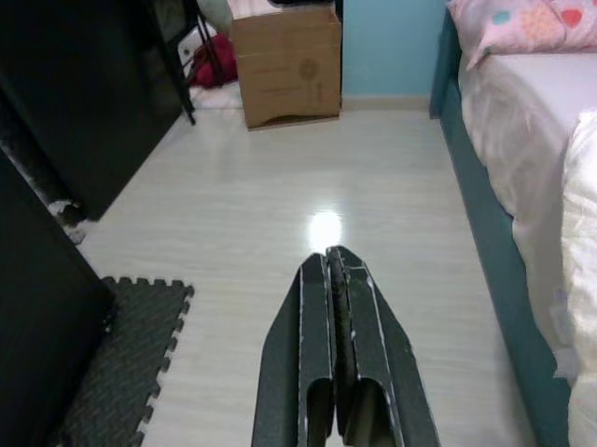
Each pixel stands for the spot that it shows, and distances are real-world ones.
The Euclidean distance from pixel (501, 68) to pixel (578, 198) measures 59.3 cm.
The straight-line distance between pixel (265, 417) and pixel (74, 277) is 96.9 cm.
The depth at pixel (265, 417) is 6.2 cm.
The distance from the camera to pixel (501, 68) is 104.0 cm.
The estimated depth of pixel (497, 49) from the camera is 110.4 cm.
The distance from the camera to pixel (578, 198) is 60.3 cm.
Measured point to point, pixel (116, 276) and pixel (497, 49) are 129.0 cm apart.
